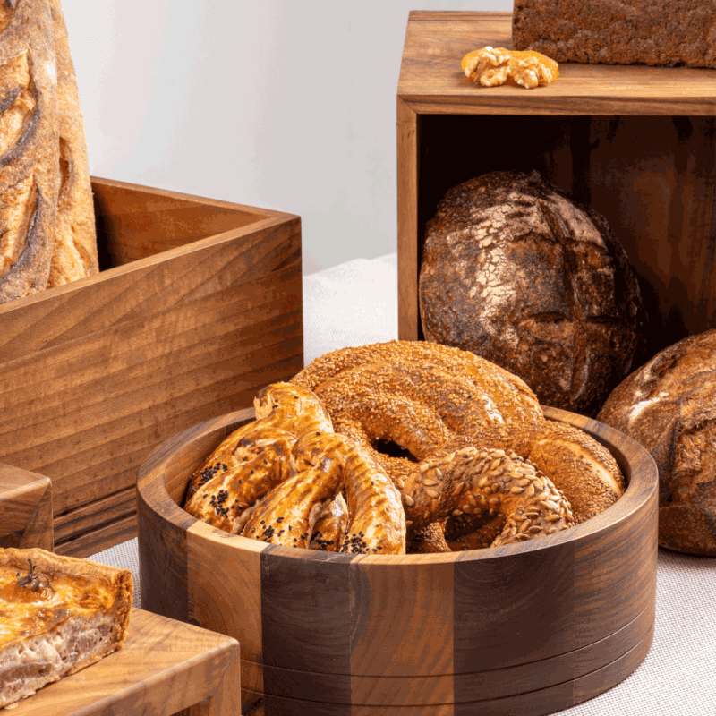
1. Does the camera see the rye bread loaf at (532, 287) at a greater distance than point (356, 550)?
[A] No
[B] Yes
B
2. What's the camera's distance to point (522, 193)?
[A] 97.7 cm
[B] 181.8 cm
A
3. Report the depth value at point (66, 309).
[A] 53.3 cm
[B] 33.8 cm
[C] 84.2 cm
C
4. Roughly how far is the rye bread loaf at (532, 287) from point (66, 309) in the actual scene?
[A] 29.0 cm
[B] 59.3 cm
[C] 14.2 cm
A
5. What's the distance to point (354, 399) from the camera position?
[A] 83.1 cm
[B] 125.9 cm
A
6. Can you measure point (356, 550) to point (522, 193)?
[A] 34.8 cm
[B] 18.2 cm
A
